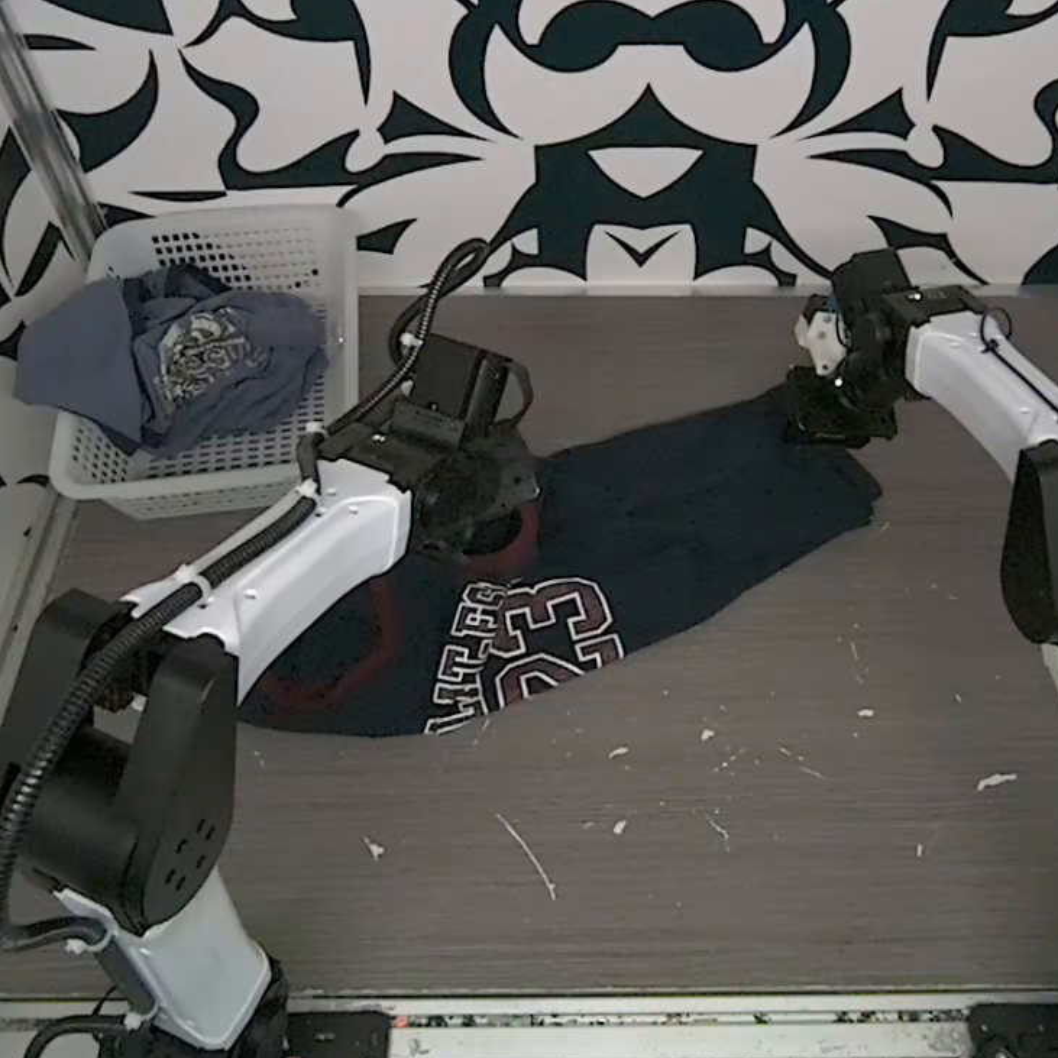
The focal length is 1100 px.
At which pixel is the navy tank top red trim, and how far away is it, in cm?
(491, 617), 92.2 cm
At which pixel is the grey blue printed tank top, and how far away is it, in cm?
(180, 359), 107.1 cm
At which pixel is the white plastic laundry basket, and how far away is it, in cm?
(309, 256), 120.2 cm
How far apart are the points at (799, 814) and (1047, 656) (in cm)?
28.0
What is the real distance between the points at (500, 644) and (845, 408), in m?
0.366
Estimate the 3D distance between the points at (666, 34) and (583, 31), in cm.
7.8
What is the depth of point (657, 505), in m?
1.050
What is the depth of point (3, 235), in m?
1.059
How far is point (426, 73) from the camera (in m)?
1.074
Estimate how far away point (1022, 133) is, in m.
1.135
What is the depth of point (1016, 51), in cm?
104.9
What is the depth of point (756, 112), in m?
1.106
